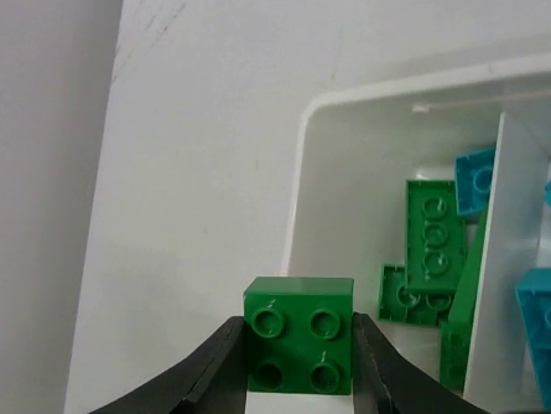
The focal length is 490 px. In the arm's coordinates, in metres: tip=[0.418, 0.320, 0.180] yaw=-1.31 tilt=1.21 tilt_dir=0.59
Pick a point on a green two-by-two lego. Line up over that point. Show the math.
Green two-by-two lego: pixel (299, 334)
Going straight down, the gripper lands at: (301, 325)
Offset right in the picture ≈ 0.006 m
Offset up in the picture ≈ -0.003 m
Picture right, in the arm's axes = (cos(yaw), sin(yaw)) = (cos(-1.31), sin(-1.31)) = (0.258, -0.966)
Picture up, in the arm's axes = (-sin(yaw), cos(yaw)) = (0.966, 0.258)
Move = offset right × picture right + offset up × picture up = 0.006 × (0.258, -0.966) + (-0.003) × (0.966, 0.258) = (-0.001, -0.007) m
Goal = tip + move = (0.418, 0.320) + (-0.001, -0.007) = (0.417, 0.313) m
Distance to move = √((-0.001)² + (-0.007)²) = 0.007 m
Lined up before moving (within 0.02 m)? 0.007 < 0.02, so yes
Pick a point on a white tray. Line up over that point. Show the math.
White tray: pixel (306, 148)
Going straight down, the gripper lands at: (301, 325)
Offset right in the picture ≈ -0.045 m
Offset up in the picture ≈ 0.092 m
Picture right, in the arm's axes = (cos(yaw), sin(yaw)) = (cos(-1.31), sin(-1.31)) = (0.258, -0.966)
Picture up, in the arm's axes = (-sin(yaw), cos(yaw)) = (0.966, 0.258)
Move = offset right × picture right + offset up × picture up = -0.045 × (0.258, -0.966) + 0.092 × (0.966, 0.258) = (0.077, 0.067) m
Goal = tip + move = (0.418, 0.320) + (0.077, 0.067) = (0.495, 0.387) m
Distance to move = √(0.077² + 0.067²) = 0.102 m
Lined up before moving (within 0.02 m)? 0.102 ≥ 0.02, so no
